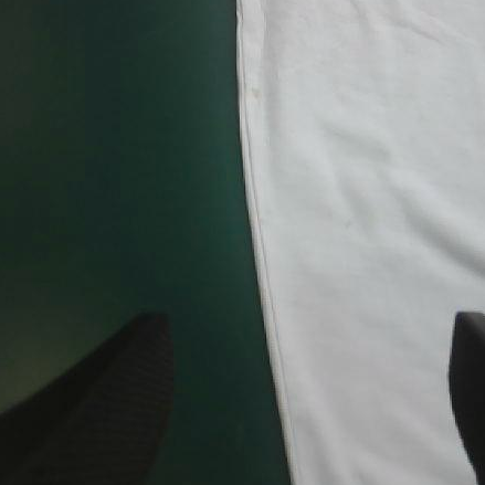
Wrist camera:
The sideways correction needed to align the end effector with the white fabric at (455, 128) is 9 cm to the right.
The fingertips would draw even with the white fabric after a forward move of 22 cm.
